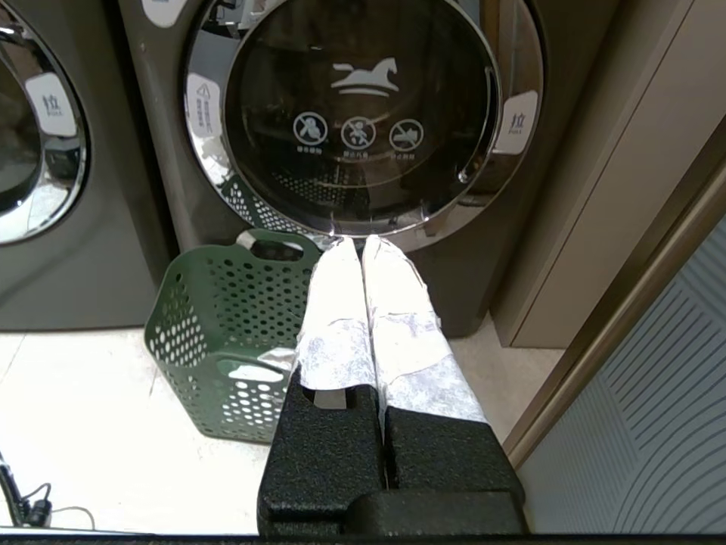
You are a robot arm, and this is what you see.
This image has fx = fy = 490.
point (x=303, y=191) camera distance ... 0.82 m
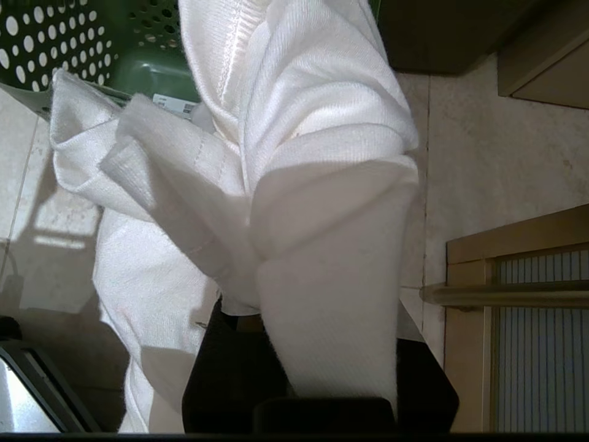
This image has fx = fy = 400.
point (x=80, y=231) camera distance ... 0.58 m
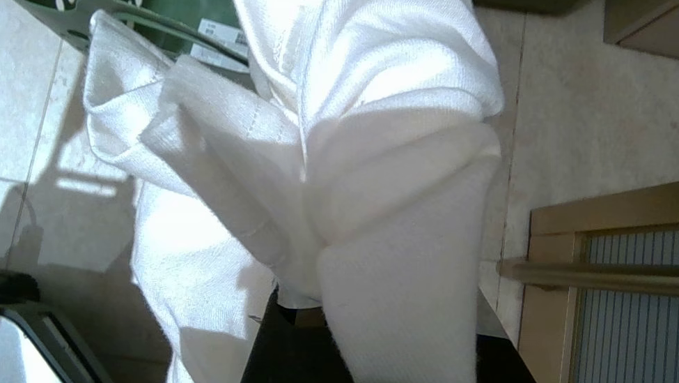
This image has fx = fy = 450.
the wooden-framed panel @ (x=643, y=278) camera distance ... 0.36 m
